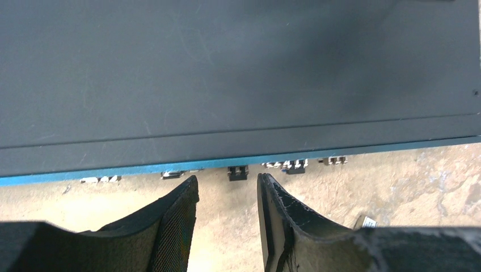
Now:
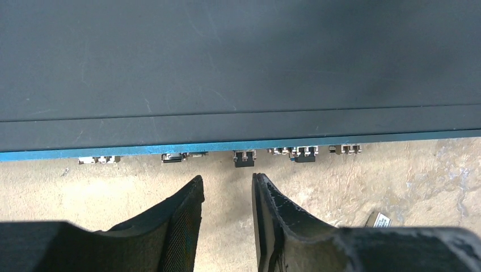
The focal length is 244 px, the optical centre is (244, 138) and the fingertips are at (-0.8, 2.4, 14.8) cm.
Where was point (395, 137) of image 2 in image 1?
[378, 148]
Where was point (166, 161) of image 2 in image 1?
[165, 177]
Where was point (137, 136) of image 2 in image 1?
[138, 157]
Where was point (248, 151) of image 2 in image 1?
[242, 166]
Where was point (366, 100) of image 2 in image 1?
[350, 116]
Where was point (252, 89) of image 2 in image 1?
[244, 109]
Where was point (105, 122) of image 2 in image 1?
[107, 144]
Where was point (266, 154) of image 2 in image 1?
[258, 167]
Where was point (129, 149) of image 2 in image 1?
[130, 169]
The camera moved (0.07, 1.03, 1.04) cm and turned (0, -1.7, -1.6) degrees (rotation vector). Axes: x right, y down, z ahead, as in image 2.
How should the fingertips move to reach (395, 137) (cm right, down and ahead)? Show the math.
In image 1: (378, 148)
Lens distortion: small
Without the rotation = (378, 148) rotated by (0, 1.7, 1.6) degrees = (387, 152)
Disparity in y = 152 - 137 = 15 px
Pixels from centre = 152 - 138 = 14 px
Depth = (focal length * move down - pixels from centre * move ahead) / disparity = (244 * 1.03 - 14 * 1.04) / 15 = (251.32 - 14.56) / 15 = 236.76 / 15 = 15.8 cm
Right of the camera = (x - centre x) * depth / focal length = (395 - 244) * 15.8 / 244 = 9.8 cm
Down from the camera = (y - centre y) * depth / focal length = (137 - 138) * 15.8 / 244 = -0.1 cm
From the fingertips = (right, down, depth) - fingertips = (9.8, -0.1, 15.8) - (-0.8, 2.4, 14.8) = (10.6, -2.5, 1.0) cm
Is that point where the fingertips would close? no
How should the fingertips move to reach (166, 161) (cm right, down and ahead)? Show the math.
In image 1: (165, 177)
Lens distortion: small
Without the rotation = (165, 177) rotated by (0, 1.7, 1.6) degrees = (172, 175)
Disparity in y = 175 - 161 = 14 px
Pixels from centre = 175 - 138 = 37 px
Depth = (focal length * move down - pixels from centre * move ahead) / disparity = (244 * 1.03 - 37 * 1.04) / 14 = (251.32 - 38.48) / 14 = 212.84 / 14 = 15.2 cm
Right of the camera = (x - centre x) * depth / focal length = (166 - 244) * 15.2 / 244 = -4.9 cm
Down from the camera = (y - centre y) * depth / focal length = (161 - 138) * 15.2 / 244 = 1.4 cm
From the fingertips = (right, down, depth) - fingertips = (-4.9, 1.4, 15.2) - (-0.8, 2.4, 14.8) = (-4.1, -1.0, 0.4) cm
Is that point where the fingertips would close? maybe
